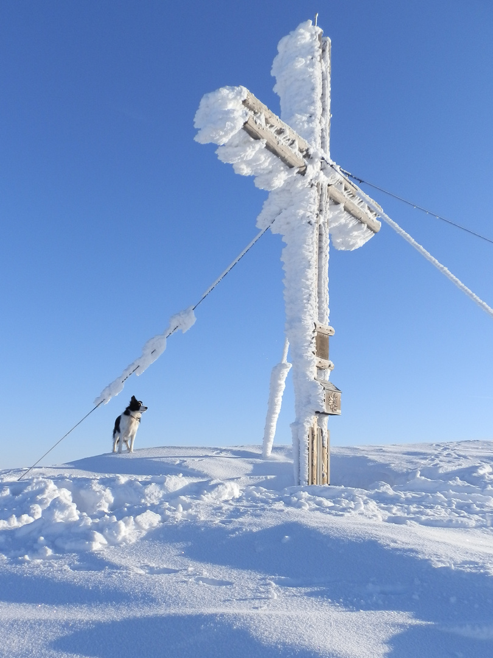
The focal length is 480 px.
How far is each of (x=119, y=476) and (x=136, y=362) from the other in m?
2.19

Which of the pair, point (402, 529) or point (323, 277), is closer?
point (402, 529)

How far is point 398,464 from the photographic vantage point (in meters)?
8.16

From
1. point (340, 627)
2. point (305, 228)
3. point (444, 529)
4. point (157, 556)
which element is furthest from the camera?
point (305, 228)

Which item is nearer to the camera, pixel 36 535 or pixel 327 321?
pixel 36 535

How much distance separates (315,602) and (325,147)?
695 cm

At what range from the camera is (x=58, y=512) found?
358 cm

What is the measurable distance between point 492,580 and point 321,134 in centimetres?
691

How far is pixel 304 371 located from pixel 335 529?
11.9 ft

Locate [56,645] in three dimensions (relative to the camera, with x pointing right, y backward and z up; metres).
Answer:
(-0.74, -1.89, -1.24)

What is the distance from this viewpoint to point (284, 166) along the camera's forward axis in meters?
6.98

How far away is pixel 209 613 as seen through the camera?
2.06m

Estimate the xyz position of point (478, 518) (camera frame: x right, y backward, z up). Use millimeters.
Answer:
(1974, -4113, -1611)

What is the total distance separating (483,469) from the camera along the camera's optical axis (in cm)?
684

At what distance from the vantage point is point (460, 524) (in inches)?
152

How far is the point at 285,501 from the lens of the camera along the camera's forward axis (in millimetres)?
4176

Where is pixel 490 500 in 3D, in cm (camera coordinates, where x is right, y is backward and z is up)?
(247, -487, -173)

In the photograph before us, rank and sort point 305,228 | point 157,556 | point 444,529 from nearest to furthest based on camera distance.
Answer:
point 157,556 → point 444,529 → point 305,228

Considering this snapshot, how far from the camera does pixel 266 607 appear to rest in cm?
220

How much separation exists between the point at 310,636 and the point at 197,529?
1550 millimetres

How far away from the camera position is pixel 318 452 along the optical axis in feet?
21.7

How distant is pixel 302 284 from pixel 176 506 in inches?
154

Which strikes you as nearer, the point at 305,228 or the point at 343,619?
the point at 343,619
